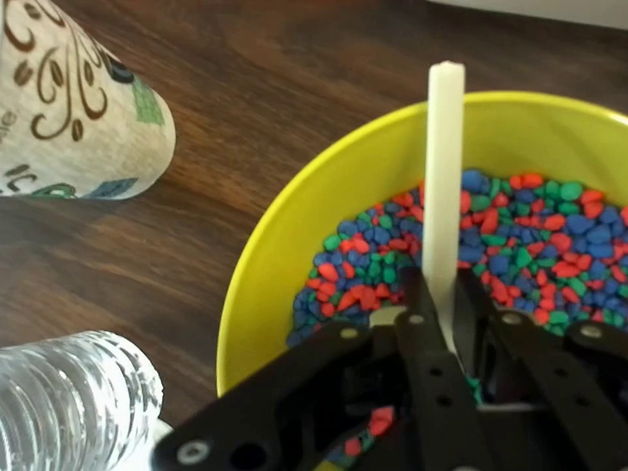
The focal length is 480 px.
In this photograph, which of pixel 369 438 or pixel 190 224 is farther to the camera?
pixel 190 224

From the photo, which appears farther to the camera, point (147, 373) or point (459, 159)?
point (147, 373)

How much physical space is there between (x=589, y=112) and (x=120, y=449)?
21.6 centimetres

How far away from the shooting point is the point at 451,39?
214 mm

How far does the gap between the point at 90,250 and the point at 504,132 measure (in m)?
0.203

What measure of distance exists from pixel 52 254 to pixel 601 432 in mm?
255

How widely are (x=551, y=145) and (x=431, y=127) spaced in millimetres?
45

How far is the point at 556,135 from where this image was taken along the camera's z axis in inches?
5.92

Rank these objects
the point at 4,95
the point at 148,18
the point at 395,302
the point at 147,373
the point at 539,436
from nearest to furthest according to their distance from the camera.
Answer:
the point at 539,436 → the point at 4,95 → the point at 395,302 → the point at 147,373 → the point at 148,18

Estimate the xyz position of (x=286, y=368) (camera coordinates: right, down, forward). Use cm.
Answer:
(-0.6, 2.9, 10.6)

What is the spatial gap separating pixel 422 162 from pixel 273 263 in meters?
0.065

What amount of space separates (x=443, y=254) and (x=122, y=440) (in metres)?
0.153

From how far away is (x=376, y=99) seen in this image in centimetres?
22.1

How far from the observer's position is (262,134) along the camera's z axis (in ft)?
0.763

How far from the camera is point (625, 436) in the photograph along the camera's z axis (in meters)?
0.073

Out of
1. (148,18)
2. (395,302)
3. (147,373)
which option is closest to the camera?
(395,302)

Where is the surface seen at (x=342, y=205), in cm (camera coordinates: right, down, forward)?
(1.1, -1.1, 17.7)

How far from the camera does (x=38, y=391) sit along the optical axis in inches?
6.64

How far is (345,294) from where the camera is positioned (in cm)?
18.7

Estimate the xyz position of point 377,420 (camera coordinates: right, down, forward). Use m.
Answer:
(0.025, 0.073, 0.186)

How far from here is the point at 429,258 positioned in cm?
15.4

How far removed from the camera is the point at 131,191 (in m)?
0.236

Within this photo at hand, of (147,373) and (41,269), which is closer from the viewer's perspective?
(147,373)
